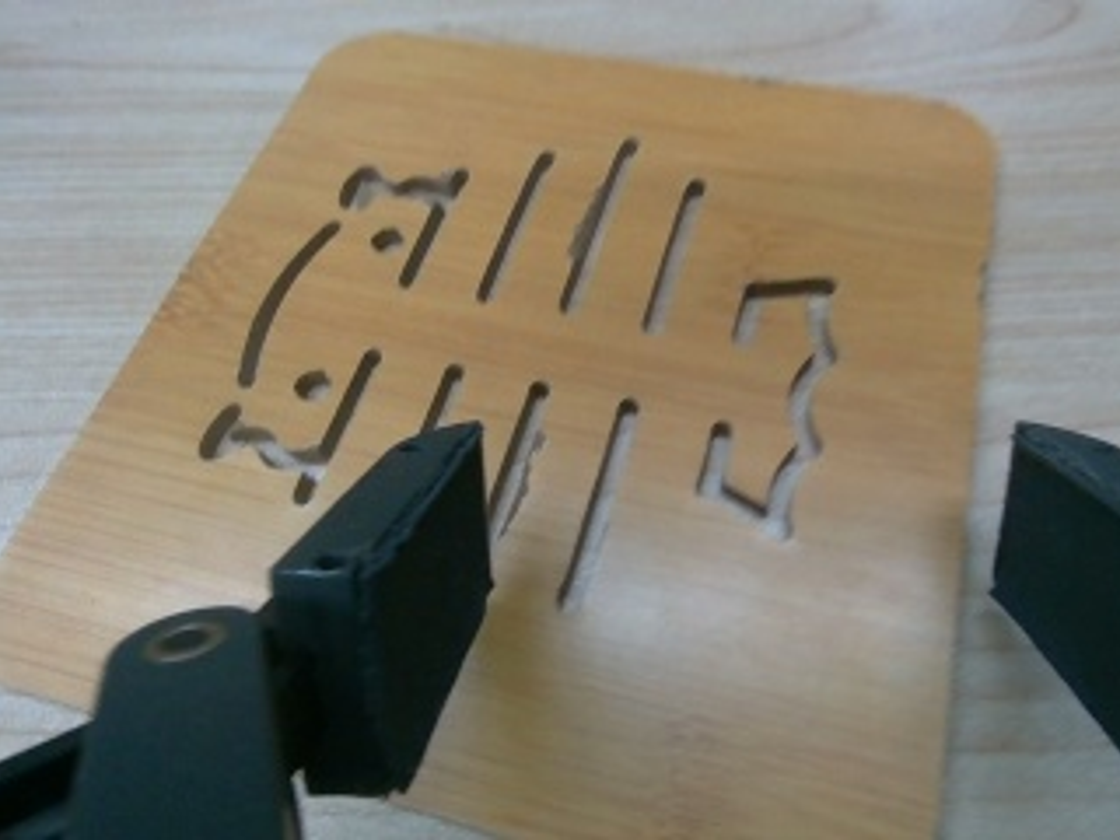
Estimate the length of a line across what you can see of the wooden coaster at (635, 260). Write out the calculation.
Actual size ≈ 14.4 cm
Edge pixels: (111, 391), (966, 498)
Size in pixels = √((966 − 111)² + (498 − 391)²) = 862 px
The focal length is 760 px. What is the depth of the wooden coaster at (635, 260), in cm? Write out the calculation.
Depth = focal length × actual size ÷ size in pixels = 760 × 14.4 ÷ 862 = 12.7 cm
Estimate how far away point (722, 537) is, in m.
0.114
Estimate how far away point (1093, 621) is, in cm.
7.7
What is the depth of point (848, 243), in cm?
13.5
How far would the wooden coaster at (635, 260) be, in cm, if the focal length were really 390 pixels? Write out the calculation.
Depth = focal length × actual size ÷ size in pixels = 390 × 14.4 ÷ 862 = 6.5 cm
